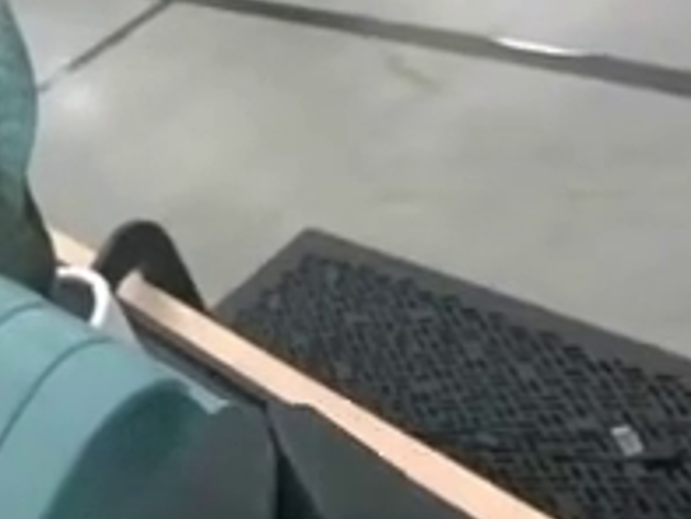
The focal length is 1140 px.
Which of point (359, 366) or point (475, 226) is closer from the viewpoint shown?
point (359, 366)

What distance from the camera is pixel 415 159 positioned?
7.581 ft

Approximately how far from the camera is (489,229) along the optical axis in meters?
2.06

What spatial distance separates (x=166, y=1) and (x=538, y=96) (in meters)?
1.41

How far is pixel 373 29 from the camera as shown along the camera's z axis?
2.79 m

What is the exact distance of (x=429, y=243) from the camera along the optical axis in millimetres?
2080

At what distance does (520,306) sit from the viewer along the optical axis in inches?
39.77

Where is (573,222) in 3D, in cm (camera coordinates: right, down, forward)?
(37.2, -6.2, 201.0)

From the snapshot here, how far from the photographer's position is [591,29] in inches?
97.98

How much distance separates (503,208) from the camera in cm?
209.2

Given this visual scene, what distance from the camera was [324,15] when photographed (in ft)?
9.65

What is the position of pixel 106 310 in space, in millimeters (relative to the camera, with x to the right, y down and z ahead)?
(-124, 26, 581)

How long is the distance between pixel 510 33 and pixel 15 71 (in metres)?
2.14

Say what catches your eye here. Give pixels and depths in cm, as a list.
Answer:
- black vented box (573,440): 87.0 cm

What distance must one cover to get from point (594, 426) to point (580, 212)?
1.19 metres

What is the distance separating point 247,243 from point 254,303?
114.2 cm

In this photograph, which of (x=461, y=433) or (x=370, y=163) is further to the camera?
(x=370, y=163)
